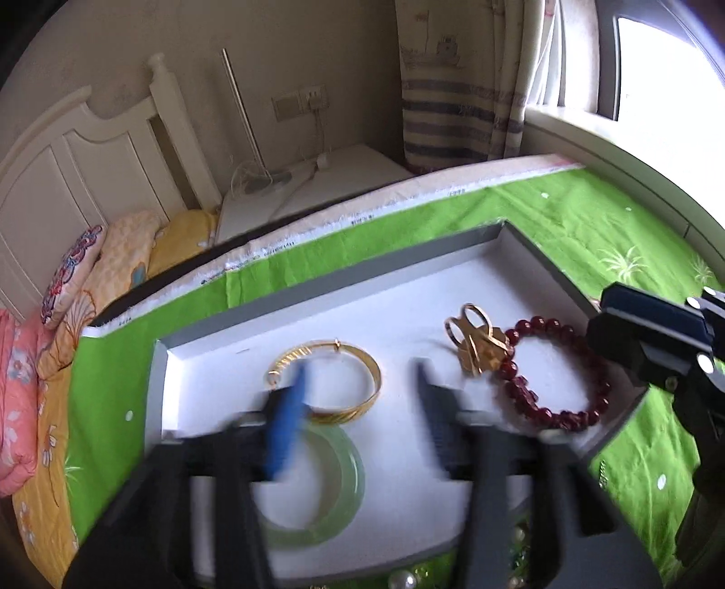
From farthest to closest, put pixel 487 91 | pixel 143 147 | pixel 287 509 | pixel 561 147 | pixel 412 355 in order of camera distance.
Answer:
pixel 143 147
pixel 487 91
pixel 561 147
pixel 412 355
pixel 287 509

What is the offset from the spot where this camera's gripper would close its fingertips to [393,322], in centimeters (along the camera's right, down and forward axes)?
(2.2, -1.9, 5.6)

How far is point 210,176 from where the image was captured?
29.23 inches

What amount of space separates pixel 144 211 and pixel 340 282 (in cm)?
91.8

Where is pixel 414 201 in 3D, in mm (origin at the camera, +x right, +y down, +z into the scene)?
(58, -107, 290)

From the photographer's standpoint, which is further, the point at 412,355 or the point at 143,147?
the point at 143,147

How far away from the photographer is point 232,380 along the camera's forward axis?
0.17 meters

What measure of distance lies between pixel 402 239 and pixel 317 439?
0.18 m

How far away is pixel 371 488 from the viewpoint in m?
0.12

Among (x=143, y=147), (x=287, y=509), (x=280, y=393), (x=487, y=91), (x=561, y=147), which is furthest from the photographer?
(x=143, y=147)

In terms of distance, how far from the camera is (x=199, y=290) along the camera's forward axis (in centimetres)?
24.9

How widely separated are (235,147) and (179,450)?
0.93 m

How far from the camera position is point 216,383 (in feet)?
0.57

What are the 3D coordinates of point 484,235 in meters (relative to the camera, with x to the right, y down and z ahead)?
(0.097, -0.050, 0.202)

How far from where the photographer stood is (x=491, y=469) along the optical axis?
0.06 meters

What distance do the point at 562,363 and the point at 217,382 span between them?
23.4 centimetres

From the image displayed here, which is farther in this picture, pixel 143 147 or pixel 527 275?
pixel 143 147

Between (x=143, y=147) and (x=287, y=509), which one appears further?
(x=143, y=147)

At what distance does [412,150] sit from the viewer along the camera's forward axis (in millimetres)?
672

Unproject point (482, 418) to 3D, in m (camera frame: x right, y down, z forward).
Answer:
(0.037, 0.037, 0.075)

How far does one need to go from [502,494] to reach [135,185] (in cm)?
105.9

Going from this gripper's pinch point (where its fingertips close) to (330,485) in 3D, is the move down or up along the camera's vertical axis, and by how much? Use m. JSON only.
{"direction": "down", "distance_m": 0.062}

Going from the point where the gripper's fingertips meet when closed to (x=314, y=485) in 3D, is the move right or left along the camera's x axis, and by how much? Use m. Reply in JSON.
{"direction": "left", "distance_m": 0.025}

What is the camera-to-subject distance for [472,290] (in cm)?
19.4

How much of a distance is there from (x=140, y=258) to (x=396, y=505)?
2.671 feet

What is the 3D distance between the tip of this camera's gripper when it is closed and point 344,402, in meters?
0.04

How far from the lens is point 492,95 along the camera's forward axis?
45.4cm
